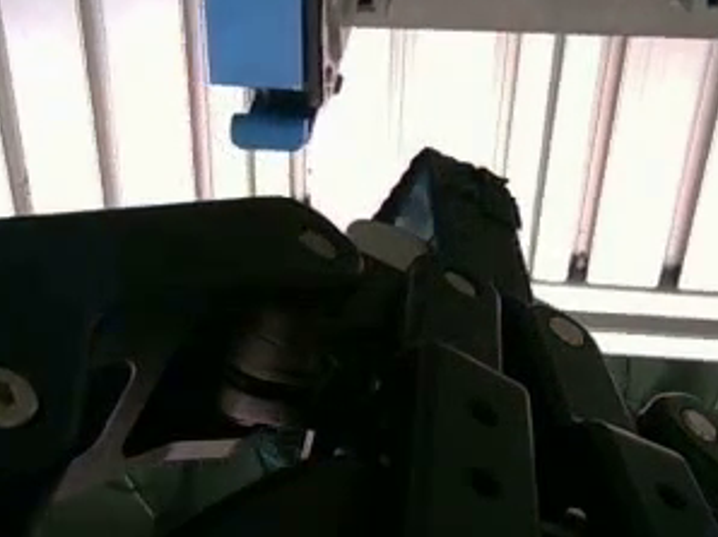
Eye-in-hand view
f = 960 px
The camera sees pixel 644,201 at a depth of 15.4 inches.
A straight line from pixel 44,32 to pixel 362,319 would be 11.9 inches long.
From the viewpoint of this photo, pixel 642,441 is 4.0 inches away.
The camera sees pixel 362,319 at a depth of 4.5 inches.
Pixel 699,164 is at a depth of 15.1 inches.
